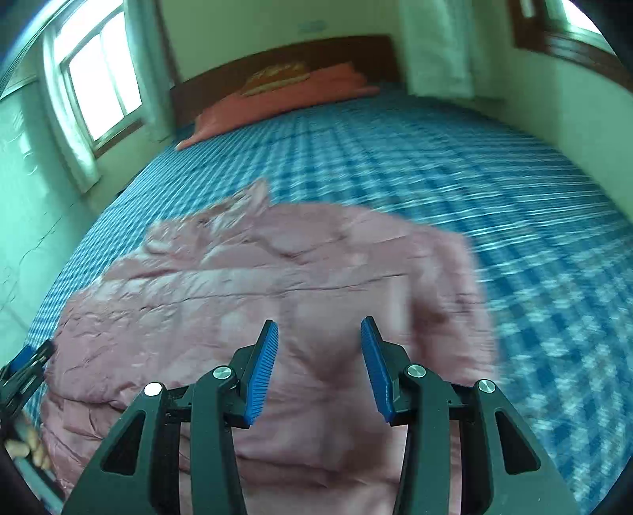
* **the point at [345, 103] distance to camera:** 0.814 m
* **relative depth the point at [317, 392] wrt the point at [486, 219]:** -0.093 m
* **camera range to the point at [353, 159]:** 0.378 m
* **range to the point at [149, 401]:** 0.055 m
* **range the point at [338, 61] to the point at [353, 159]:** 1.184 m
